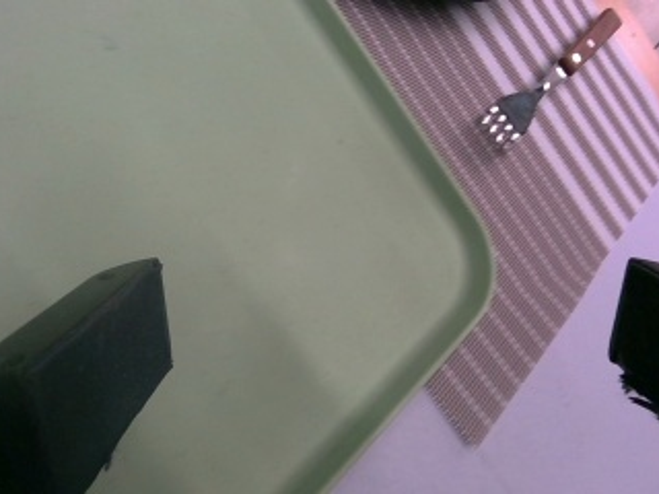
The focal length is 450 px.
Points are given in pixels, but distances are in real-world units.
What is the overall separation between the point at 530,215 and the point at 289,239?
13.9cm

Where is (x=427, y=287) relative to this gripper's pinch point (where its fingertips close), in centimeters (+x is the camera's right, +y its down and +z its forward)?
(2.9, 0.9, 7.9)

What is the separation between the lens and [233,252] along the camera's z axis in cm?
16.0

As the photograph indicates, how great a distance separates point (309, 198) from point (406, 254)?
0.048 m

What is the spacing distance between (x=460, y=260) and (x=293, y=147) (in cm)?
8.9

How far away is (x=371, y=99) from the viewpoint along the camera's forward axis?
0.649 ft

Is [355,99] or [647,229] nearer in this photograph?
[355,99]

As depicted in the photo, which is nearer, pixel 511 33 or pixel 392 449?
pixel 392 449

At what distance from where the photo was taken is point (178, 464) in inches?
5.43

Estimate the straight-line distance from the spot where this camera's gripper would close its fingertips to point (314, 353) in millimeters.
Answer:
63

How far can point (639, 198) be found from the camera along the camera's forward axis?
0.284 metres

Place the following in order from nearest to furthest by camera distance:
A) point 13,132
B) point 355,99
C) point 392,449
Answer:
point 13,132
point 392,449
point 355,99

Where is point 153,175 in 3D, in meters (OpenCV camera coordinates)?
(-0.060, -0.024, 0.155)

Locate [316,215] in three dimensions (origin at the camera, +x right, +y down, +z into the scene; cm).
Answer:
(-0.5, -1.3, 17.7)

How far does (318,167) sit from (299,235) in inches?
1.20

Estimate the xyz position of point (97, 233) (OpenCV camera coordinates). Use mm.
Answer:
(-74, -4, 144)

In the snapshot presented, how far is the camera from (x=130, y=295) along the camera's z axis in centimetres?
7.6

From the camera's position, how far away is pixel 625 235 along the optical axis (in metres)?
0.267

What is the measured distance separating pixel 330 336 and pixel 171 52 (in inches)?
4.79

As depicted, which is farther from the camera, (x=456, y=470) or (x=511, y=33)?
(x=511, y=33)

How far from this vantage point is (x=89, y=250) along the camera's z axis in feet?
0.466

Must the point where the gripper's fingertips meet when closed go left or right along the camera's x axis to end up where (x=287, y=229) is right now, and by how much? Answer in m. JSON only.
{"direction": "left", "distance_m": 0.029}

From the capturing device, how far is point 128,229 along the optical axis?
0.148m

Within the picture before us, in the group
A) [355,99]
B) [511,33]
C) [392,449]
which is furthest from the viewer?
[511,33]

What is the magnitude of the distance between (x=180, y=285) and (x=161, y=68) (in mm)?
80

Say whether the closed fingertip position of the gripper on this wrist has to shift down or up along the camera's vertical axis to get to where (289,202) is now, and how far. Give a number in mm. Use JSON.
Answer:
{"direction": "up", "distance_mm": 26}

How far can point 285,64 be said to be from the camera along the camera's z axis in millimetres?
187
